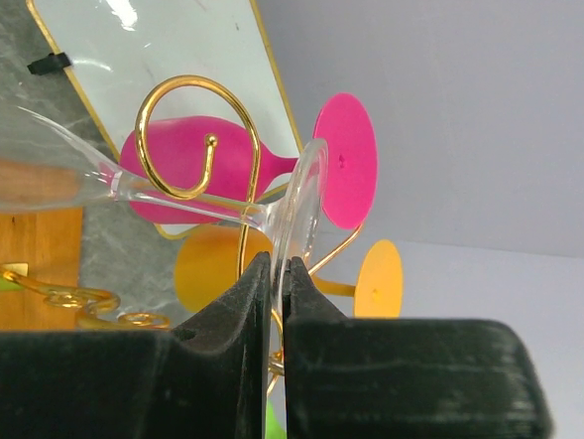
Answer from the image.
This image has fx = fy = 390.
### Camera distance of the spot at (562, 43)? (Unit: millimetres) Tell me briefly.
Somewhere near 383 millimetres.

### Camera distance of the spot at (103, 172)? (Unit: millimetres) Tell me briefly.
Somewhere near 166 millimetres.

### Camera distance of the spot at (292, 4)? (Unit: millimetres) Tell me briefly.
Somewhere near 489 millimetres.

### Camera distance of the spot at (201, 99)? (Unit: millimetres) Tell me briefly.
Somewhere near 446 millimetres.

